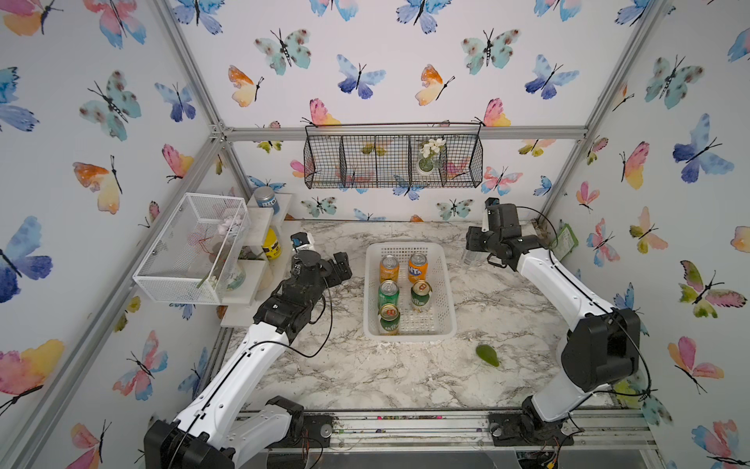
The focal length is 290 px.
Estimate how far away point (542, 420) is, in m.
0.632
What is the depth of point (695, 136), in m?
0.634
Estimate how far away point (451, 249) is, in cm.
114.2
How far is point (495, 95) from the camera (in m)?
0.892
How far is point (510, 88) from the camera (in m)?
0.877
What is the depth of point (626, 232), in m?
0.811
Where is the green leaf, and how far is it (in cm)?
(485, 351), 87.8 cm
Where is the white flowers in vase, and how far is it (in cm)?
(425, 165), 97.4 cm
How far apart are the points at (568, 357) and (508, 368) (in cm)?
39.5
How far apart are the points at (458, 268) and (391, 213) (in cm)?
35.7
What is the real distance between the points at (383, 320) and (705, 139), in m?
0.826
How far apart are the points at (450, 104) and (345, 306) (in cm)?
72.9
